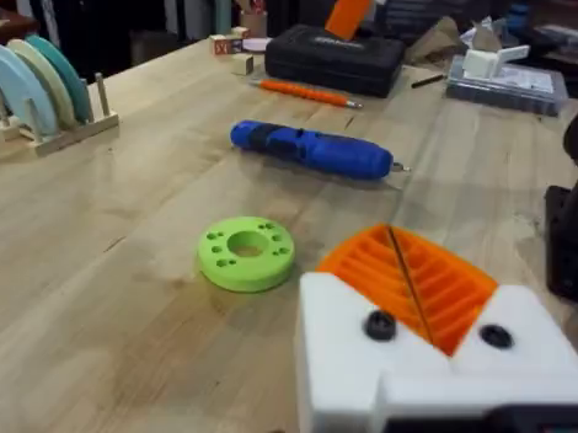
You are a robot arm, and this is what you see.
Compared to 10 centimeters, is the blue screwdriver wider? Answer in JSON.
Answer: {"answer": false}
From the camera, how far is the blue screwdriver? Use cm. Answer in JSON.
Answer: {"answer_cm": 53.1}
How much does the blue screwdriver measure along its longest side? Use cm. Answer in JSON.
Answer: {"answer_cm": 23.3}
